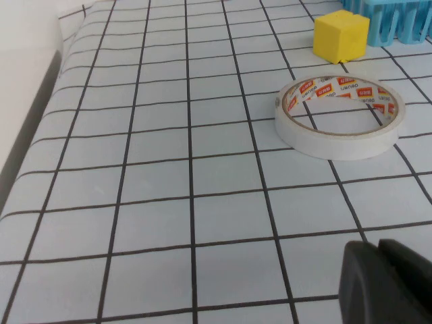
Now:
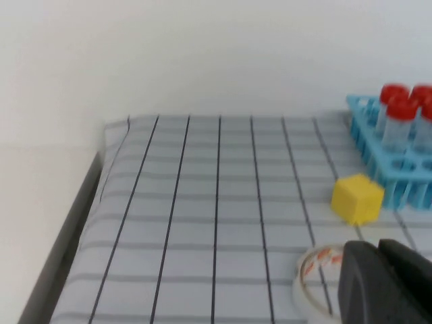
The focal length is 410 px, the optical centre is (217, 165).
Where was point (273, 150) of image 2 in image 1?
[246, 13]
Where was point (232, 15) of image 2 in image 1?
out of view
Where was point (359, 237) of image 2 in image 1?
[345, 74]
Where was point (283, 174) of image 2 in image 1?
[258, 32]
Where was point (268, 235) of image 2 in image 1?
[247, 84]
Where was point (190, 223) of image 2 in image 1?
[159, 83]
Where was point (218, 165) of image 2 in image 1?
[186, 32]
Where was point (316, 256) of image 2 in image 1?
[298, 90]
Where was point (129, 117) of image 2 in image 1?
[83, 6]
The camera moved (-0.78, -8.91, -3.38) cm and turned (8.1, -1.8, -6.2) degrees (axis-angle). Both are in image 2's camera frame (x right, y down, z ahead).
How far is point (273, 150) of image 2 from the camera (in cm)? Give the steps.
Match in image 1: (246, 13)
Lens distortion: small
Without the rotation = (246, 13) rotated by (-8.1, 1.8, 6.2) degrees = (270, 80)
Shift in y = 80 - 150 = -70 px
Pixels from centre = 80 - 165 = -85 px
Depth = (focal length · move down - pixels from centre · move ahead) / shift = (410 · (-8.91) - (-85) · (-3.38)) / (-70) = (-3653.1 - 287.3) / (-70) = -3940.4 / (-70) = 56.3 cm
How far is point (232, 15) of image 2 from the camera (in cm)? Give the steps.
Match in image 1: out of view, so can't triangulate
Depth by eye ≈ 56.8 cm
